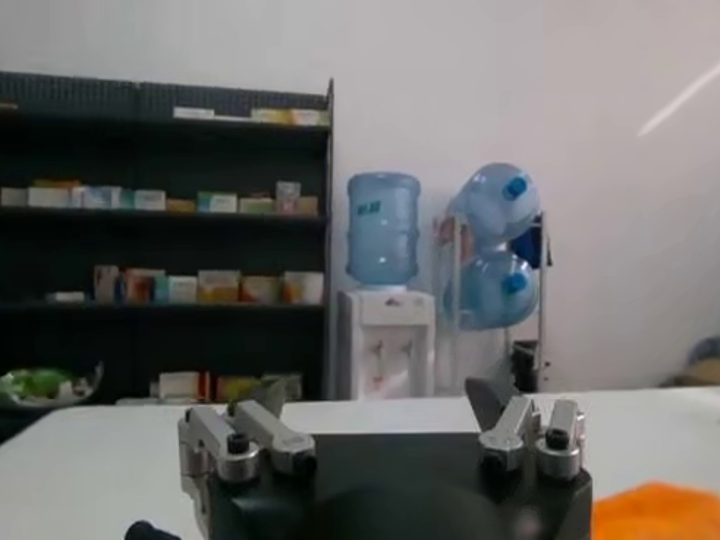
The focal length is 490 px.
What's the z-distance of the spot at (446, 40) from the camera? Reply in plain English.
About 2.02 m from the camera.
How far from the spot at (379, 163) is the spot at (8, 201)? Reply in plain English.
About 1.34 m.
Find out if the spot at (82, 194) is farther than 3 m from the camera
no
Tell me which of the spot at (219, 322) and the spot at (90, 442) sits nearer to the lens. Reply in plain English.
The spot at (90, 442) is closer.
